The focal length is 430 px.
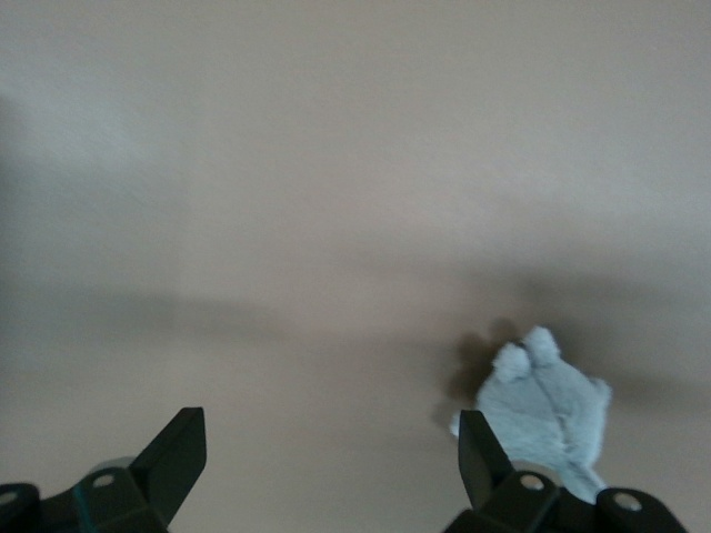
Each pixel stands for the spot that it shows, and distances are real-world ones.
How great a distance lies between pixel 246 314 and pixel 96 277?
102 mm

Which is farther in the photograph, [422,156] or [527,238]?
[527,238]

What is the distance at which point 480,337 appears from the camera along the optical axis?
1.078ft

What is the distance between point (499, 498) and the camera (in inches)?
4.01

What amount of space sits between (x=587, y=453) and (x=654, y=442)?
0.143 metres

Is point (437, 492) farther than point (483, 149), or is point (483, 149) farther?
point (437, 492)

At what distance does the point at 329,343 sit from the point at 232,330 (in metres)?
0.069

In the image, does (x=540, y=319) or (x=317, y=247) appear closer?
(x=317, y=247)

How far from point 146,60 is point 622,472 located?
484mm

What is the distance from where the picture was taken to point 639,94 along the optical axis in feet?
1.022

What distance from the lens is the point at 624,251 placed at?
13.05 inches

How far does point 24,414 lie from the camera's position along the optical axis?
0.972 ft

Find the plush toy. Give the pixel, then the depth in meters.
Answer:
[547,403], 0.288 meters

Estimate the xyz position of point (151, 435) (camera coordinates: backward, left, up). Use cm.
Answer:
(-31.0, 15.0, -11.9)

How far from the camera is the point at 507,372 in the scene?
30.5 cm

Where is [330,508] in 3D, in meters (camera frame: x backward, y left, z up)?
(-0.338, 0.023, -0.187)

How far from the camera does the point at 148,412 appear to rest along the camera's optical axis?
1.006 feet

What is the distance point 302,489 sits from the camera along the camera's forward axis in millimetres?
332
